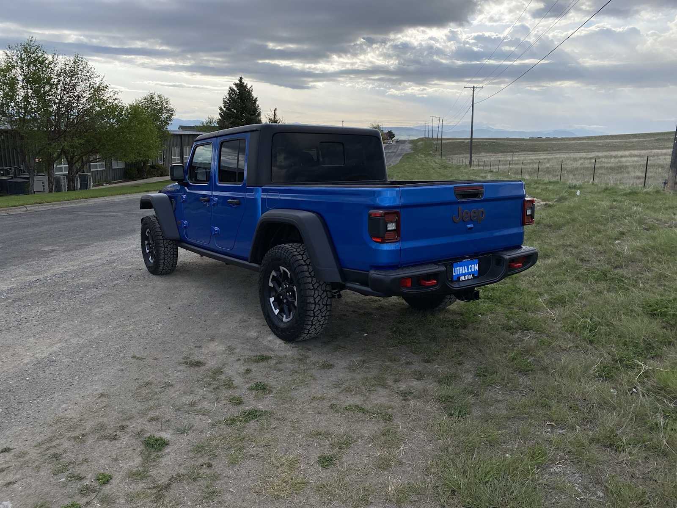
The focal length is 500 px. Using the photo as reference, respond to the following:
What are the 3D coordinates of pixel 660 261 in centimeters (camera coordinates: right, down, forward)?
(436, 11, 682)

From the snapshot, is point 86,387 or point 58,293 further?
point 58,293

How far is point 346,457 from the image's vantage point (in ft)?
9.59

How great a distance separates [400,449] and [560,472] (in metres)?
0.88

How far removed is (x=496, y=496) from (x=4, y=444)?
9.50ft

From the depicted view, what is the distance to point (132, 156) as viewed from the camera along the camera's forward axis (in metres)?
31.8

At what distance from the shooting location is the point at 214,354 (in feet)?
14.8

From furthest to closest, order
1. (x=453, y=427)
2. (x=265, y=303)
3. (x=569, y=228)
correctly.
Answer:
1. (x=569, y=228)
2. (x=265, y=303)
3. (x=453, y=427)

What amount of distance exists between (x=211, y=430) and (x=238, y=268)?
4.74 meters

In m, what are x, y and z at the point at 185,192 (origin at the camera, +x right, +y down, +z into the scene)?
(-1.99, -0.80, 6.56)

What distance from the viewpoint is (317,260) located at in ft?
13.6

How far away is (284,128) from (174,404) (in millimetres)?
2937

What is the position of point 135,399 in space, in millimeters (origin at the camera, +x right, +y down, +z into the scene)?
(-1473, 1053, 3652)

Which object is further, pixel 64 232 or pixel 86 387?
pixel 64 232

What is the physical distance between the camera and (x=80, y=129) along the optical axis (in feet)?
93.5

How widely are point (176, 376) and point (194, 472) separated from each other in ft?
4.41

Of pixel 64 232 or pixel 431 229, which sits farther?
pixel 64 232

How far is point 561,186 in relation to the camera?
723 inches

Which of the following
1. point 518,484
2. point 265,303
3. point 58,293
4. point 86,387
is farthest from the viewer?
point 58,293

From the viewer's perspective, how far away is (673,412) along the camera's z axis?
332 centimetres

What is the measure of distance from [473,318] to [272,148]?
276 centimetres

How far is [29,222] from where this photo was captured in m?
13.2

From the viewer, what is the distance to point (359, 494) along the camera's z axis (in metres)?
2.60
